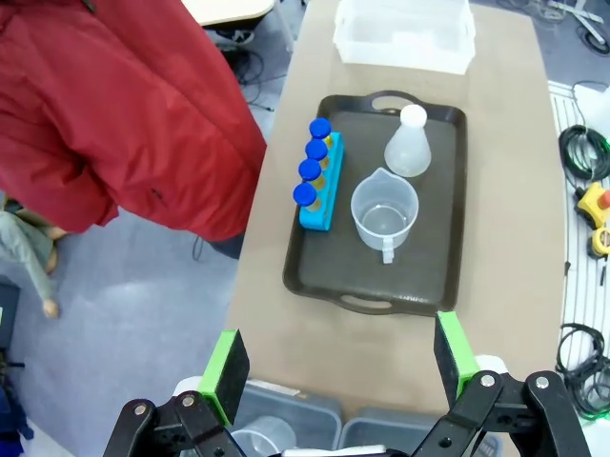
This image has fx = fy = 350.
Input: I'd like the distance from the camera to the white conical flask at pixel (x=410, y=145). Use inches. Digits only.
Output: 20.4
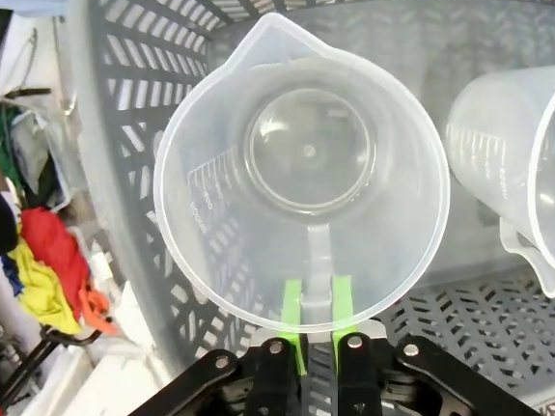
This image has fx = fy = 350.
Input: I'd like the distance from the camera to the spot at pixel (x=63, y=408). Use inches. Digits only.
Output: 44.3
